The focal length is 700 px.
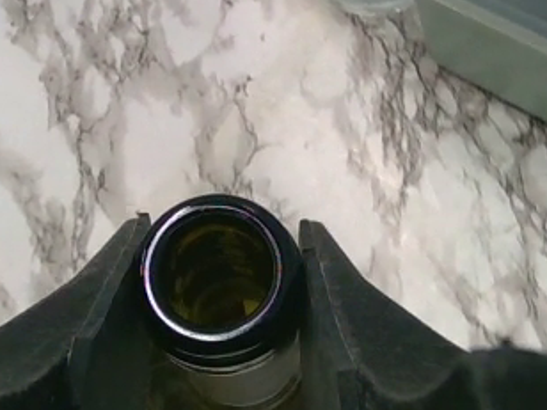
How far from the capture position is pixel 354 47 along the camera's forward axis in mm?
468

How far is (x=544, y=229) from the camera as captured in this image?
16.04 inches

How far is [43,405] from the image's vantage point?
0.07 m

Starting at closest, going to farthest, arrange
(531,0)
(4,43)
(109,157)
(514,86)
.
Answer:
1. (531,0)
2. (514,86)
3. (109,157)
4. (4,43)

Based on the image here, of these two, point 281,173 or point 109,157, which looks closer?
point 281,173

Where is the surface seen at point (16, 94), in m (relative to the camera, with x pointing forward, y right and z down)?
(0.517, -0.194, -0.083)

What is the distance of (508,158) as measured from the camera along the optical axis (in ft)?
1.39

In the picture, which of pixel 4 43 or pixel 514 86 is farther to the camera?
pixel 4 43

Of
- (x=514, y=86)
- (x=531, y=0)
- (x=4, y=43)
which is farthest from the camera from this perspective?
(x=4, y=43)

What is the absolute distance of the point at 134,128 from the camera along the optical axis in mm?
485

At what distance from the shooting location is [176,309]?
12.6cm

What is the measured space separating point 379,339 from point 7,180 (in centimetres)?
45.9

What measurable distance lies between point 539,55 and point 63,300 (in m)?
0.29

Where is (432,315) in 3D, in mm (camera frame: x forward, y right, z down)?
(407, 91, 62)

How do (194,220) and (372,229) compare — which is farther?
(372,229)

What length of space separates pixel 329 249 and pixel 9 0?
507 mm

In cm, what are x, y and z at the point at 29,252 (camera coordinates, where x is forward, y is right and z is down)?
(47.4, -16.6, 3.2)

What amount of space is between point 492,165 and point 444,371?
0.37 meters

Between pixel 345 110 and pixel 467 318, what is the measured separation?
15.0 cm

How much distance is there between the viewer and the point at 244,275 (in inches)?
5.52

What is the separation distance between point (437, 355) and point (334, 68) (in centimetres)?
40.2

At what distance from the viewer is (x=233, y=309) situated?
5.76 inches

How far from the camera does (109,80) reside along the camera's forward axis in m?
0.50
